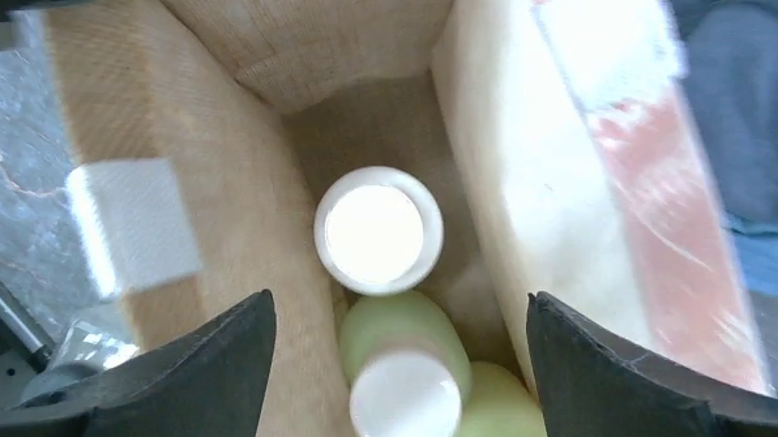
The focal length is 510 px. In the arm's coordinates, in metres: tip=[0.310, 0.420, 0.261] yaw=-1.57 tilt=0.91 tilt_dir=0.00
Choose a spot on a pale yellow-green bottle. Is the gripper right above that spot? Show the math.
Pale yellow-green bottle: pixel (404, 355)
Spot straight below the gripper: (402, 289)
Offset right in the image ≈ 0.001 m
Offset up in the image ≈ -0.026 m
Image right, in the arm's axes = (cos(yaw), sin(yaw)) = (cos(-1.57), sin(-1.57)) = (0.001, -1.000)
Image up, in the arm's axes = (-sin(yaw), cos(yaw)) = (1.000, 0.001)
Move = offset right × image right + offset up × image up = 0.001 × (0.001, -1.000) + (-0.026) × (1.000, 0.001) = (-0.026, -0.001) m
New position = tip + move = (0.310, 0.420) + (-0.026, -0.001) = (0.284, 0.419) m
Distance to move = √((-0.026)² + (-0.001)²) = 0.026 m
Lined up (within 0.02 m)? 0.026 ≥ 0.02, so no
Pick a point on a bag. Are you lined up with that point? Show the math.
Bag: pixel (263, 67)
Spot straight below the gripper: (402, 289)
Offset right in the image ≈ -0.073 m
Offset up in the image ≈ 0.117 m
Image right, in the arm's axes = (cos(yaw), sin(yaw)) = (cos(-1.57), sin(-1.57)) = (0.001, -1.000)
Image up, in the arm's axes = (-sin(yaw), cos(yaw)) = (1.000, 0.001)
Move = offset right × image right + offset up × image up = -0.073 × (0.001, -1.000) + 0.117 × (1.000, 0.001) = (0.117, 0.073) m
New position = tip + move = (0.310, 0.420) + (0.117, 0.073) = (0.427, 0.493) m
Distance to move = √(0.117² + 0.073²) = 0.138 m
Lined up (within 0.02 m)? 0.138 ≥ 0.02, so no
